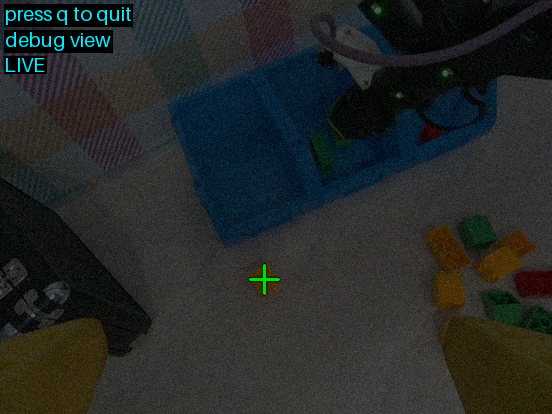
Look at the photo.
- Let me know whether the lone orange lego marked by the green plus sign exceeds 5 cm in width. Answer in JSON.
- {"value": false}
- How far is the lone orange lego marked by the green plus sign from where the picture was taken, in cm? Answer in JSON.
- {"value_cm": 48.1}
